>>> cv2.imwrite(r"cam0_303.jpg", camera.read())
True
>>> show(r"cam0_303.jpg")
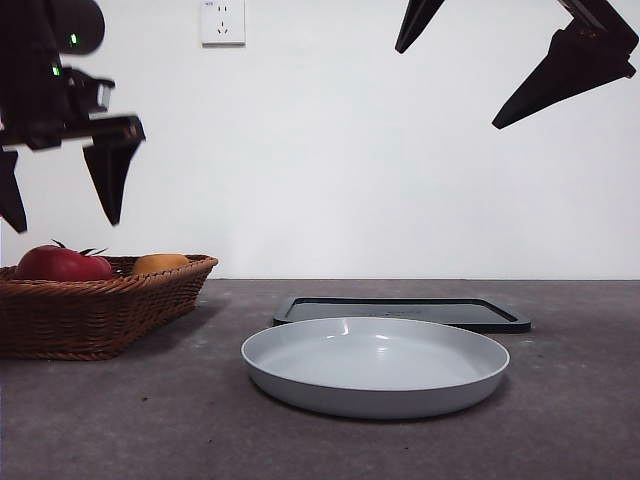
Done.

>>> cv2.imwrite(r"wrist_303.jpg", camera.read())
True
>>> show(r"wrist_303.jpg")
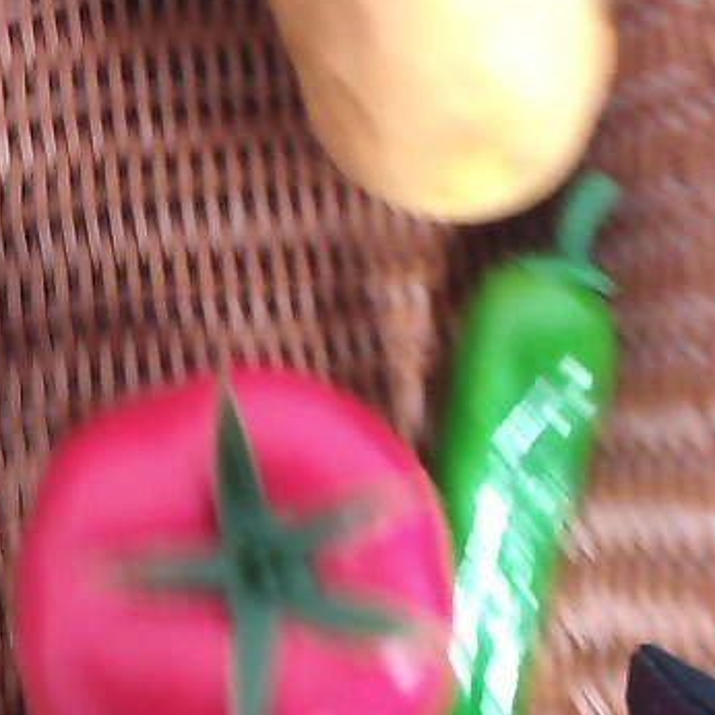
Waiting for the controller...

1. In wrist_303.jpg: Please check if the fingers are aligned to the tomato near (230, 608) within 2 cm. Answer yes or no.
yes
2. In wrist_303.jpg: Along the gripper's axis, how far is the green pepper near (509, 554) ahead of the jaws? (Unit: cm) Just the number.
6.9
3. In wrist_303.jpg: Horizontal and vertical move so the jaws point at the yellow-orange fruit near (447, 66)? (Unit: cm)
2.8 right / 7.6 up
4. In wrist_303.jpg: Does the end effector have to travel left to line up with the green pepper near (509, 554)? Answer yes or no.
no
